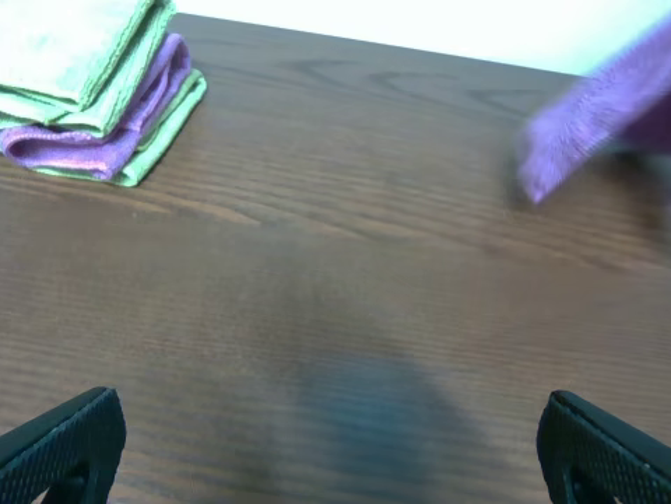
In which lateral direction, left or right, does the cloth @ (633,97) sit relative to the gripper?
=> Confirmed: right.
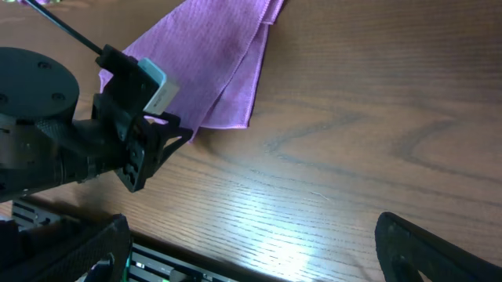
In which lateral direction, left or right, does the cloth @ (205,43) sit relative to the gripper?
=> Confirmed: left.
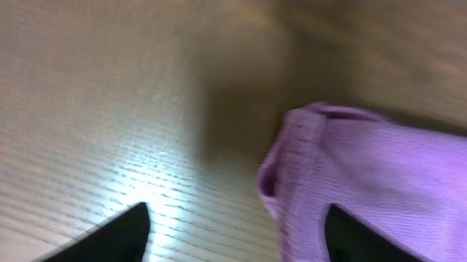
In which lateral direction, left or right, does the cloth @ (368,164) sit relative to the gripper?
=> Confirmed: right.
